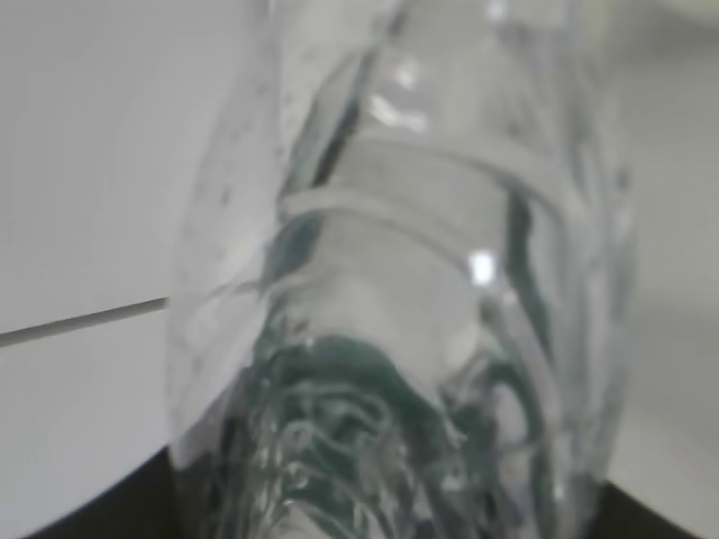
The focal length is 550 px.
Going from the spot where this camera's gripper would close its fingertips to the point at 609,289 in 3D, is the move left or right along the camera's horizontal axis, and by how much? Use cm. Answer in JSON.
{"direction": "right", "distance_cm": 10.9}

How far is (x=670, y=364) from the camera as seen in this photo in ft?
0.723

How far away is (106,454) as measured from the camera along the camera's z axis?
34.6 centimetres

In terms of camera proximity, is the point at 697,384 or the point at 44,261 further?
the point at 44,261

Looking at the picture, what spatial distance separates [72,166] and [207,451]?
0.898ft

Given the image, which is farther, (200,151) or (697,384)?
(200,151)

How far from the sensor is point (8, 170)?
29.0 centimetres

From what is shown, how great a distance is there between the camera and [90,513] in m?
0.068

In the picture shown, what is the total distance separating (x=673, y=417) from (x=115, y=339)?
0.971 ft

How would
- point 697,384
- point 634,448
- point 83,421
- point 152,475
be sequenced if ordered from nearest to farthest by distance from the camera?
point 152,475 → point 697,384 → point 634,448 → point 83,421

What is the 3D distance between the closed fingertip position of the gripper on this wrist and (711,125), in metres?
0.160

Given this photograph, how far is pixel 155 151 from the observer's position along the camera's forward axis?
0.336m

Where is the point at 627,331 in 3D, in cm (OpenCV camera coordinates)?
(11.3, 3.4, 23.4)

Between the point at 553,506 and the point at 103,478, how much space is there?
34.9cm

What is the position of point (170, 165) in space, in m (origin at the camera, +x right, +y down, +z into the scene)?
(-0.117, -0.053, 0.343)

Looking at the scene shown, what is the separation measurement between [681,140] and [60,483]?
368 millimetres

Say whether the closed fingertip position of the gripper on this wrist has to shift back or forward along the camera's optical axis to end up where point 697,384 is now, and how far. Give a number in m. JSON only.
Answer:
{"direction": "forward", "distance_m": 0.093}

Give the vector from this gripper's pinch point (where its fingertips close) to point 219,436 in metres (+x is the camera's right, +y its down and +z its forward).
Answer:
(-0.025, -0.002, -0.031)

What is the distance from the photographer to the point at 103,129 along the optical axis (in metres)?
0.317

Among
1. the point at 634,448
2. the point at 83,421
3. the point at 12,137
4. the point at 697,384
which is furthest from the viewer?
the point at 83,421

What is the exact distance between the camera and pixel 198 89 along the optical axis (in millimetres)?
349

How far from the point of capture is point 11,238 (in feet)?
0.966

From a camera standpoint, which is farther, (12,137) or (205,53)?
(205,53)

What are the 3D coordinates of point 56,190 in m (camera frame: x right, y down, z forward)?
(-0.166, -0.033, 0.305)

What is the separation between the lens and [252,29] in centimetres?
36.6

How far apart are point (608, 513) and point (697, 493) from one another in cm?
19.2

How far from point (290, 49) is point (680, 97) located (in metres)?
0.219
